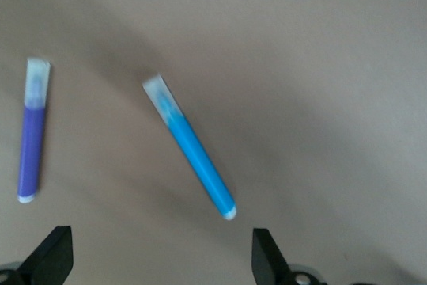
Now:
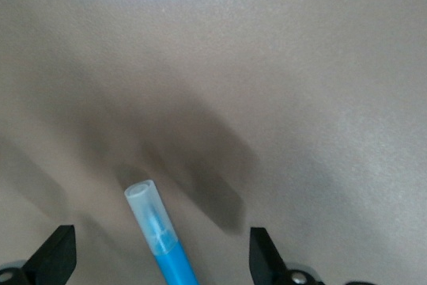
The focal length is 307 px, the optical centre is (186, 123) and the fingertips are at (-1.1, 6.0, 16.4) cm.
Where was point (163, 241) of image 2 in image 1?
[172, 115]
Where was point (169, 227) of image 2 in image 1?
[175, 106]
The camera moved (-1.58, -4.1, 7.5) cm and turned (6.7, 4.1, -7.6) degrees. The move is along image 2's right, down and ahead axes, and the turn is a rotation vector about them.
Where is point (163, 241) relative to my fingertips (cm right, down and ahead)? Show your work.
Same point in image 1: (172, 115)
Lens distortion: small
Without the rotation = (172, 115) rotated by (-6.7, -4.1, 7.6) degrees = (149, 148)
Disparity in y = 148 − 241 = -93 px
Pixels from centre = 148 − 123 = 25 px
Depth = (focal length × move down − pixels from centre × move ahead) ÷ disparity = (307 × (-4.1) − 25 × 7.5) ÷ (-93) = (-1258.7 − 187.5) ÷ (-93) = -1446.2 ÷ (-93) = 15.6 cm
Right of the camera = (x − centre x) × depth ÷ focal length = (163 − 186) × 15.6 ÷ 307 = -1.2 cm
Down from the camera = (y − centre y) × depth ÷ focal length = (241 − 123) × 15.6 ÷ 307 = 6.0 cm
Offset = (right, down, depth) − fingertips = (-1.2, 6.0, 15.6) − (-1.1, 6.0, 16.4) = (-0.1, 0.0, -0.8) cm
Between the fingers? yes
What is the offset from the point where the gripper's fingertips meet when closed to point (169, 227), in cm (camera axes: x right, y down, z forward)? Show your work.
Same point in image 1: (175, 106)
Lens distortion: small
Without the rotation = (175, 106) rotated by (-6.7, -4.1, 7.6) degrees = (153, 139)
Disparity in y = 139 − 227 = -88 px
Pixels from centre = 139 − 123 = 16 px
Depth = (focal length × move down − pixels from centre × move ahead) ÷ disparity = (307 × (-4.1) − 16 × 7.5) ÷ (-88) = (-1258.7 − 120) ÷ (-88) = -1378.7 ÷ (-88) = 15.7 cm
Right of the camera = (x − centre x) × depth ÷ focal length = (169 − 186) × 15.7 ÷ 307 = -0.9 cm
Down from the camera = (y − centre y) × depth ÷ focal length = (227 − 123) × 15.7 ÷ 307 = 5.3 cm
Offset = (right, down, depth) − fingertips = (-0.9, 5.3, 15.7) − (-1.1, 6.0, 16.4) = (0.2, -0.7, -0.7) cm
Between the fingers? yes
